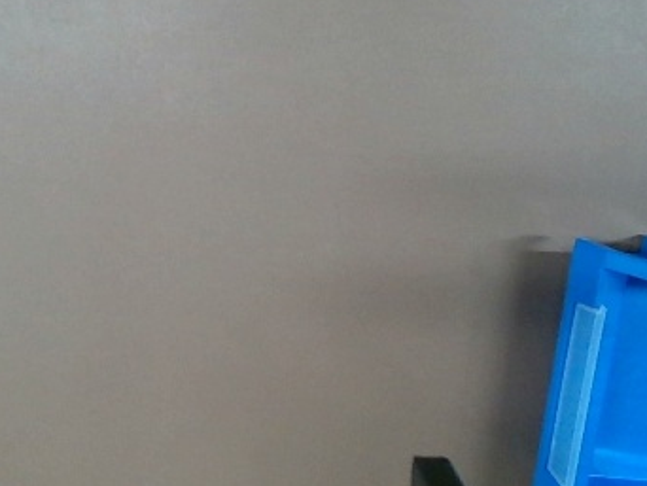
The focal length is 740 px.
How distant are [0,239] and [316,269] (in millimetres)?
275

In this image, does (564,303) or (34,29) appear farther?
(564,303)

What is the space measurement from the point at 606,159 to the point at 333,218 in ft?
0.746

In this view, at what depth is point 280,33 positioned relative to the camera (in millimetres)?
588

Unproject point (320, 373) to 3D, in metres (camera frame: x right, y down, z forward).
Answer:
(-0.004, 0.115, 0.653)

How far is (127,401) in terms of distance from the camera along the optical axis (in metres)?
0.649

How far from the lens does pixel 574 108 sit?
0.616 meters

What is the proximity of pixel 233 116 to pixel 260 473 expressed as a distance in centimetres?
32.4

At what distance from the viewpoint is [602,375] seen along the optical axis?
1.938 ft

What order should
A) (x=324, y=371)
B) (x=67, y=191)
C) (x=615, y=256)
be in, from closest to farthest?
(x=615, y=256) < (x=67, y=191) < (x=324, y=371)

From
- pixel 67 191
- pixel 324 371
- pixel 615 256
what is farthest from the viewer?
pixel 324 371

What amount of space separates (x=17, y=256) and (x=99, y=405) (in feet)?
0.504

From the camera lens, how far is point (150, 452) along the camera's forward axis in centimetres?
66.1

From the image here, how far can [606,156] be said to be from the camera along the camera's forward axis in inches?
24.66

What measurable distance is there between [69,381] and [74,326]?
0.173 feet

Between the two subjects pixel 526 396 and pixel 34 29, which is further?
pixel 526 396

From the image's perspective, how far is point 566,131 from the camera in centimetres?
62.0

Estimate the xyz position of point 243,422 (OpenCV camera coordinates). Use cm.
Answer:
(-7.4, 16.2, 65.9)

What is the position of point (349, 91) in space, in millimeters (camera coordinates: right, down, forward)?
(19, -124, 602)

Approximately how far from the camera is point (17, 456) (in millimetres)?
655

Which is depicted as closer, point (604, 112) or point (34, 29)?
point (34, 29)

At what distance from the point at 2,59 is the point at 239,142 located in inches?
8.19

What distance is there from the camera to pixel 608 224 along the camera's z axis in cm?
63.9
